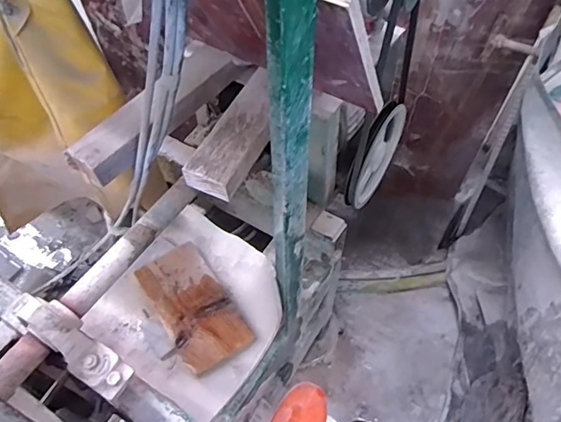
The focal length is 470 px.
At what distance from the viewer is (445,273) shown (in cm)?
128.9

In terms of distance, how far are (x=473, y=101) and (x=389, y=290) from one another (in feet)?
1.74

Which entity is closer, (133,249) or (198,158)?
(198,158)

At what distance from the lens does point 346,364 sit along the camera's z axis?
1.19 m

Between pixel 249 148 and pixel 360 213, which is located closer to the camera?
pixel 249 148

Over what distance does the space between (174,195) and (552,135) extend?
59.0 centimetres

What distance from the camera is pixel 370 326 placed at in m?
1.24

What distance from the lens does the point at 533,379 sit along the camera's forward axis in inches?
34.92

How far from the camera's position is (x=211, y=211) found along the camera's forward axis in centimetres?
102.9

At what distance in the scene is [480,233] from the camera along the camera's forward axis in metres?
1.29

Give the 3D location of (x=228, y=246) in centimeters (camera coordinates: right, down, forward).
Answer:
(-10.0, 6.9, 90.1)

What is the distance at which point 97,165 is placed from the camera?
615 millimetres

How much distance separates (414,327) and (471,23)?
0.74m

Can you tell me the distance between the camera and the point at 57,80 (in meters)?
0.61

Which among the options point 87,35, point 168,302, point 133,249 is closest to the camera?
point 87,35

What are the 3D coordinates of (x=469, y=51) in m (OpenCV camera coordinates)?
(0.408, -0.344, 1.013)

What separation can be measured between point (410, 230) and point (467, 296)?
281 millimetres

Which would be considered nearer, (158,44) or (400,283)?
(158,44)

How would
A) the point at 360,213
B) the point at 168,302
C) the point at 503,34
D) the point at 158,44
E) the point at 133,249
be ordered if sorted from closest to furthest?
the point at 158,44 < the point at 133,249 < the point at 168,302 < the point at 503,34 < the point at 360,213

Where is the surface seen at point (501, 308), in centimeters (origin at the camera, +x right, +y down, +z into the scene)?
(54.4, 24.0, 115.1)

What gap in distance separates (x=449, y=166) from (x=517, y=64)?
0.35 meters

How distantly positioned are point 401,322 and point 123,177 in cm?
80.7

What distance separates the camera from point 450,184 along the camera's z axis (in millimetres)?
1369
